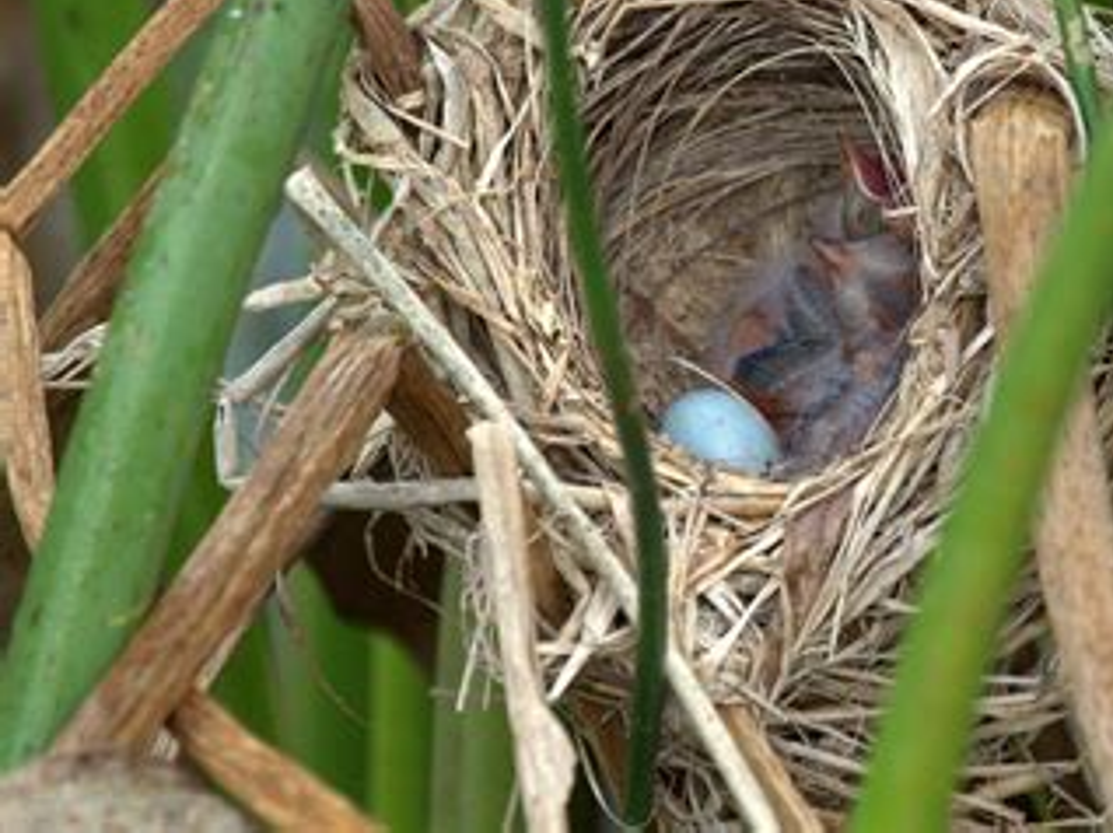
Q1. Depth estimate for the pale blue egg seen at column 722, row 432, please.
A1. 89.9 cm

